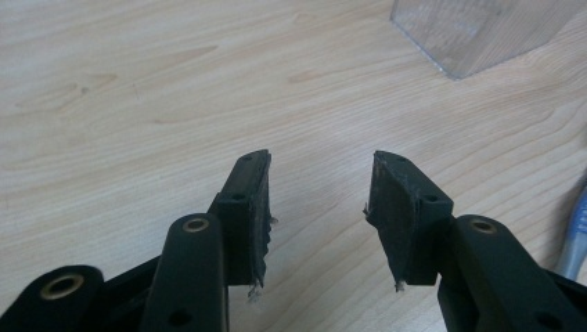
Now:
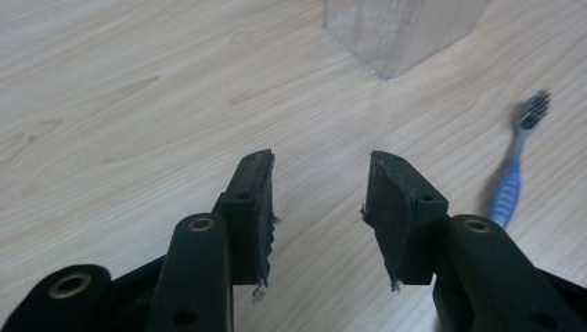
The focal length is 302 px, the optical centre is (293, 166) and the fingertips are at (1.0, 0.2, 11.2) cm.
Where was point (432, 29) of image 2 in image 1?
[510, 35]
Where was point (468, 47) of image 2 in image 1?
[544, 57]
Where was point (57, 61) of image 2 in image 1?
[118, 20]
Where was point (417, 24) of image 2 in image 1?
[494, 27]
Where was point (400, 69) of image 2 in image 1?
[471, 71]
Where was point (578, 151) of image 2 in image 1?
out of view
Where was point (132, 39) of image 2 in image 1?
[194, 8]
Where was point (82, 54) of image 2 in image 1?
[143, 16]
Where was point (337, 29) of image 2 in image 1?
[405, 23]
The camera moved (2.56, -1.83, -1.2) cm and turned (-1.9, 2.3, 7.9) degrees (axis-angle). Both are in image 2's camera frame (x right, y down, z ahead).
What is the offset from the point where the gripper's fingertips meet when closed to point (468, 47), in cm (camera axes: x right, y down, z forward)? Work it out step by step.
Same point in image 1: (544, 57)
Lens distortion: small
With the camera's turn undone = (544, 57) rotated by (1.9, -2.3, -7.9) degrees = (510, 17)
Shift in x = 510 - 468 = 42 px
Pixels from centre = 510 - 293 = 217 px
Depth = (focal length · move right - pixels from centre · move ahead) / shift = (302 · 2.56 - 217 · (-1.2)) / 42 = (773.12 - (-260.4)) / 42 = 1033.52 / 42 = 24.6 cm
Right of the camera ≈ 14.5 cm
Down from the camera ≈ -9.8 cm
Offset = (right, down, depth) - fingertips = (14.5, -9.8, 24.6) - (1.0, 0.2, 11.2) = (13.5, -10.0, 13.4) cm
Between the fingers? no
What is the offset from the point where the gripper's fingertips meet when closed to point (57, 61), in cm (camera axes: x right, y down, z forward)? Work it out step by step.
Same point in image 1: (118, 20)
Lens distortion: small
With the camera's turn undone = (118, 20) rotated by (1.9, -2.3, -7.9) degrees = (78, 31)
Shift in y = 31 - 61 = -30 px
Pixels from centre = 31 - 166 = -135 px
Depth = (focal length · move down - pixels from centre · move ahead) / shift = (302 · (-1.83) - (-135) · (-1.2)) / (-30) = (-552.66 - 162) / (-30) = -714.66 / (-30) = 23.8 cm
Right of the camera ≈ -18.9 cm
Down from the camera ≈ -8.4 cm
Offset = (right, down, depth) - fingertips = (-18.9, -8.4, 23.8) - (1.0, 0.2, 11.2) = (-19.9, -8.6, 12.6) cm
Between the fingers? no
